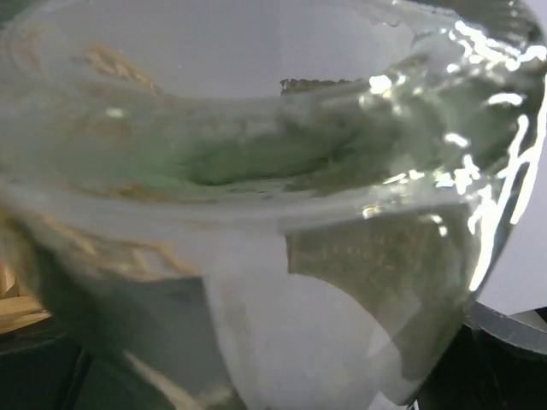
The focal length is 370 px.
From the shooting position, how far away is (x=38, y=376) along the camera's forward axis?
0.216 ft

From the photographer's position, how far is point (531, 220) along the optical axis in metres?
0.805

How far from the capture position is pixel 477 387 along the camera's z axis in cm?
7.1

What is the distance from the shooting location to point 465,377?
76 mm

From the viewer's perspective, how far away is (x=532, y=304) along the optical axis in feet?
3.301

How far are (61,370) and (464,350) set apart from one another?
0.266 ft

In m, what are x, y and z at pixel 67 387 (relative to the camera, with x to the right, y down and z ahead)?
(-0.039, 0.035, 0.074)

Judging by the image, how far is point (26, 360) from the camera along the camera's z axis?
6.4cm

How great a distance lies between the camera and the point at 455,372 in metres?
0.080

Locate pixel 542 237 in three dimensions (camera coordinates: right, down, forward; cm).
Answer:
(66.6, 8.2, 84.4)

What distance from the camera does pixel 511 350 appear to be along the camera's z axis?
61 mm

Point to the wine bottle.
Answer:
(287, 213)
